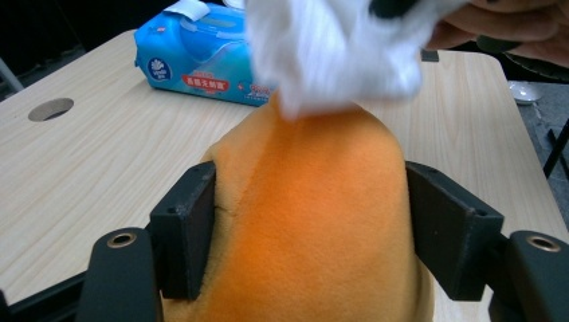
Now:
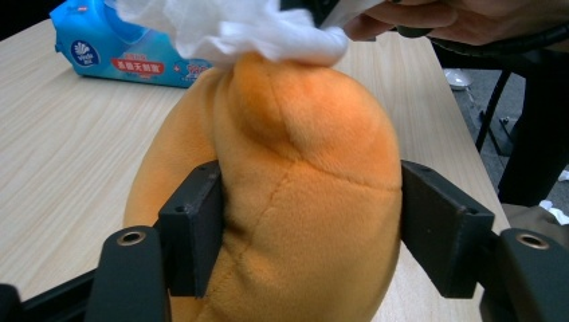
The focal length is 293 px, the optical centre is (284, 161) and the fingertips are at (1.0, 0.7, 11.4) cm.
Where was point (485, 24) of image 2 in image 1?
out of view
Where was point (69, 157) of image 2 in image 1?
[143, 166]
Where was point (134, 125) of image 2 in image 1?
[199, 139]
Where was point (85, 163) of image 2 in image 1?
[156, 173]
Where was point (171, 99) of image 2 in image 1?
[232, 116]
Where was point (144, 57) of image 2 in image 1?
[211, 75]
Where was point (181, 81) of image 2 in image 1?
[243, 98]
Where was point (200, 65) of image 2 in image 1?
[263, 85]
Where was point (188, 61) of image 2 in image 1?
[252, 81]
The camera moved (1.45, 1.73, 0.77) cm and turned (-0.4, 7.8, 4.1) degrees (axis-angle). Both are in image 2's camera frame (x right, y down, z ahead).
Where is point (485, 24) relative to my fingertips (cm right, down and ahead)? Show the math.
Match in image 1: out of view, so can't triangulate
Depth: about 17.4 cm
Right of the camera: about 12.1 cm
Down from the camera: about -8.2 cm
From the fingertips = (right, down, depth) - fingertips = (12.1, -8.2, 17.4) - (1.0, 0.7, 11.4) = (11.1, -8.9, 6.0) cm
Would the fingertips close on that exact spot? no
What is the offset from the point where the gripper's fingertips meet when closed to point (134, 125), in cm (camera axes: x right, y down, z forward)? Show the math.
Match in image 1: (199, 139)
Lens distortion: small
Without the rotation = (199, 139) rotated by (0.4, -7.8, -4.1) degrees = (152, 144)
Shift in y = 144 - 125 = 19 px
Pixels from centre = 144 - 161 = -17 px
Depth = (focal length * move down - pixels from centre * move ahead) / shift = (293 * 1.73 - (-17) * 0.77) / 19 = (506.89 - (-13.09)) / 19 = 519.98 / 19 = 27.4 cm
Right of the camera = (x - centre x) * depth / focal length = (134 - 284) * 27.4 / 293 = -14.0 cm
Down from the camera = (y - centre y) * depth / focal length = (125 - 161) * 27.4 / 293 = -3.4 cm
From the fingertips = (right, down, depth) - fingertips = (-14.0, -3.4, 27.4) - (1.0, 0.7, 11.4) = (-15.0, -4.1, 16.0) cm
Would the fingertips close on that exact spot? no
